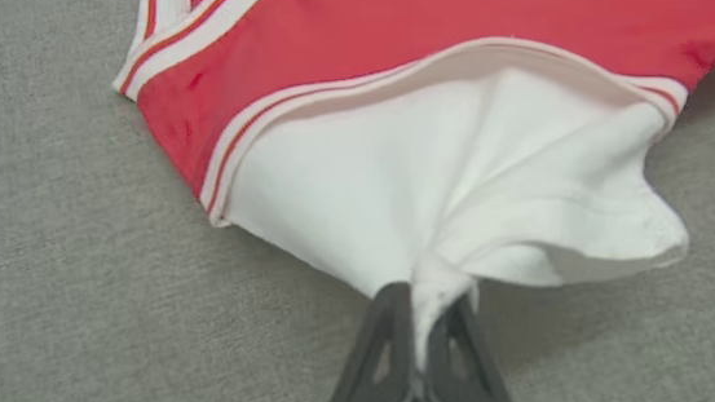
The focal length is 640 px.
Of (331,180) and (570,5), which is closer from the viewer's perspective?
(331,180)

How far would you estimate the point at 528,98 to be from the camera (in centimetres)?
17.4

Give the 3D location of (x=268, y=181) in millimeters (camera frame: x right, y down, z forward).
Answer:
(-23, -5, 166)

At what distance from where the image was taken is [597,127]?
16.4 centimetres

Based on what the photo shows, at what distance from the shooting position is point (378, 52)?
0.23 m

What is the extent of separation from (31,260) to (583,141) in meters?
0.17

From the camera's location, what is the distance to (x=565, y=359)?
180 millimetres

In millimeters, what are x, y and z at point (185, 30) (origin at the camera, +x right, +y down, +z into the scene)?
(-64, -64, 248)

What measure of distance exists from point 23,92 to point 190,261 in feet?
0.35

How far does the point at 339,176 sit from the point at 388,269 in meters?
0.03

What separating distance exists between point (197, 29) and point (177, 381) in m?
0.14

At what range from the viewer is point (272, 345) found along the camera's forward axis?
7.28 inches

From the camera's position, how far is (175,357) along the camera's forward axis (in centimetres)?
18.4

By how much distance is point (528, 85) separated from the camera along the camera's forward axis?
17.8cm

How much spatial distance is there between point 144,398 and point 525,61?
14.5 cm

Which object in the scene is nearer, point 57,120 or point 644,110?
point 644,110

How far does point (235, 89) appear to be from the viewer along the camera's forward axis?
0.693 ft

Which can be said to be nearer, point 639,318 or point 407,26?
point 639,318

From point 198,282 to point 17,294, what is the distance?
5.6 cm

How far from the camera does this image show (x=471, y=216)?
13.5 cm

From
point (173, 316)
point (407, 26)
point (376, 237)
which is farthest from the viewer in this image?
point (407, 26)

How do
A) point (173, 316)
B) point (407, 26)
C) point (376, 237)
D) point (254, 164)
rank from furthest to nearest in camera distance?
point (407, 26) → point (173, 316) → point (254, 164) → point (376, 237)

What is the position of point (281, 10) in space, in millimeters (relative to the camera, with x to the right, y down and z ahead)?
(-29, -72, 249)
